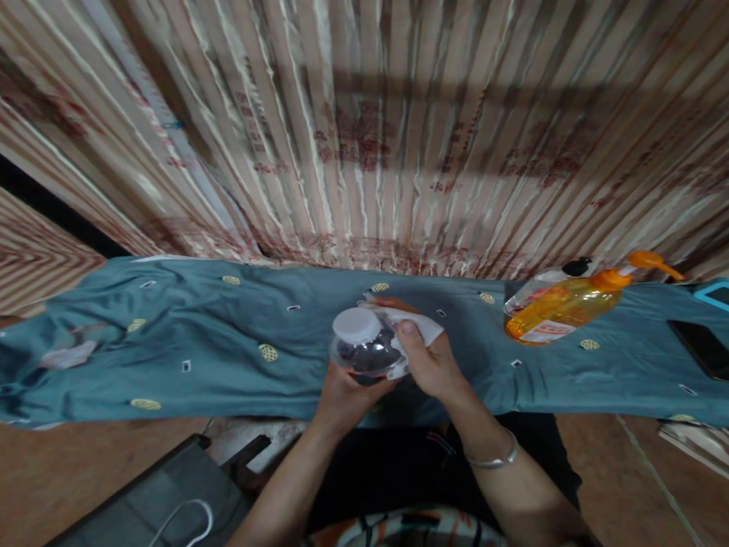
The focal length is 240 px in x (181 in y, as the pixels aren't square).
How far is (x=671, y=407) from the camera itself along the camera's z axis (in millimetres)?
332

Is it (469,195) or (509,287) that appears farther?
(469,195)

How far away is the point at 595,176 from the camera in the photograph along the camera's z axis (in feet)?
2.21

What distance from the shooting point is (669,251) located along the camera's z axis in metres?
0.82

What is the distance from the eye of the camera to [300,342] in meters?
0.45

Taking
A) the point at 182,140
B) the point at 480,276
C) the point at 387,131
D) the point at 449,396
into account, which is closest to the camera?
the point at 449,396

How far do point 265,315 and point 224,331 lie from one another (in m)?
0.07

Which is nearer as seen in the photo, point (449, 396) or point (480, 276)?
point (449, 396)

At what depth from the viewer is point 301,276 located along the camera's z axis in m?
0.57

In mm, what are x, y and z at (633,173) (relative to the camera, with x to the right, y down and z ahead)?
(841, -416, 653)

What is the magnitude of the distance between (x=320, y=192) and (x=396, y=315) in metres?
0.84

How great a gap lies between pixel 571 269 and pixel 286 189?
2.975 ft

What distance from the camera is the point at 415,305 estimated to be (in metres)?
0.51

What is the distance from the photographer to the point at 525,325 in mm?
393

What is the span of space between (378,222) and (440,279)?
1.666 ft

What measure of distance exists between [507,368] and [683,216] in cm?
112.8

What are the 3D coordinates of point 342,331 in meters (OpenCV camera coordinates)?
(-0.018, 0.067, 0.216)

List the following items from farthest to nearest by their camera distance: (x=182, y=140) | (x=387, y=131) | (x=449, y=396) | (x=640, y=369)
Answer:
(x=182, y=140) > (x=387, y=131) > (x=640, y=369) > (x=449, y=396)

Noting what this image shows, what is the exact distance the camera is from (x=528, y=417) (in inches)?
15.55

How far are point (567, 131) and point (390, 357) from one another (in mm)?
876

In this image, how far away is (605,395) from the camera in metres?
0.34

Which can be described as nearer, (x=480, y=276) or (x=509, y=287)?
(x=509, y=287)

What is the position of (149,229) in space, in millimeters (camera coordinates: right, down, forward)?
(-792, -214, 1068)
